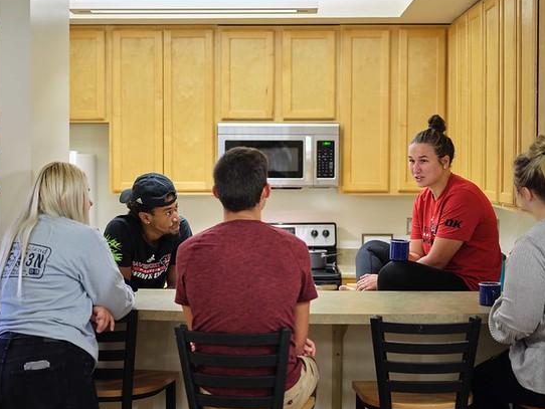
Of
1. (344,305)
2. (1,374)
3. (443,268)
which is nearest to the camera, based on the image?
(1,374)

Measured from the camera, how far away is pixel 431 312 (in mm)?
2821

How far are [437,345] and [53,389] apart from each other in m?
1.16

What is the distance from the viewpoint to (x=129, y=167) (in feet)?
17.3

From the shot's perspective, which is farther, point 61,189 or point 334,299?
point 334,299

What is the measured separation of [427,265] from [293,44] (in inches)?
88.8

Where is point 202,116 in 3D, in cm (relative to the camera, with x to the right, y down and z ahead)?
(-44, -55, 524)

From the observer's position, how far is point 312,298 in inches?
99.6

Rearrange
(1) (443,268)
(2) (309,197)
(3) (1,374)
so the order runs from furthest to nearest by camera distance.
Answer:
(2) (309,197) > (1) (443,268) > (3) (1,374)

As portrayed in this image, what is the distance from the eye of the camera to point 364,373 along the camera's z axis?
10.1ft

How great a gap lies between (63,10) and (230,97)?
6.28 ft

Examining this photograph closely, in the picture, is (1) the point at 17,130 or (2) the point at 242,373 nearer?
(2) the point at 242,373

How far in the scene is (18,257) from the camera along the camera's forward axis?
252 centimetres

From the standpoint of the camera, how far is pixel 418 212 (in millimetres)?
3817

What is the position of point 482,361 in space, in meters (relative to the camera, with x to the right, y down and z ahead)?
(0.77, 0.57, 3.06)

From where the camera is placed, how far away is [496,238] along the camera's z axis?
3473 millimetres

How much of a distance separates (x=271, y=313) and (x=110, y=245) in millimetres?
1059

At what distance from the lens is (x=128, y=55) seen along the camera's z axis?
5.22 meters

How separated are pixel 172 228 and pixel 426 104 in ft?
7.95

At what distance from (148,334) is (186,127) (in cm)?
235

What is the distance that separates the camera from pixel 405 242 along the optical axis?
3.24 m

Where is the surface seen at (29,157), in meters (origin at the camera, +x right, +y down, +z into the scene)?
(-0.88, -0.17, 3.03)

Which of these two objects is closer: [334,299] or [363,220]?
[334,299]
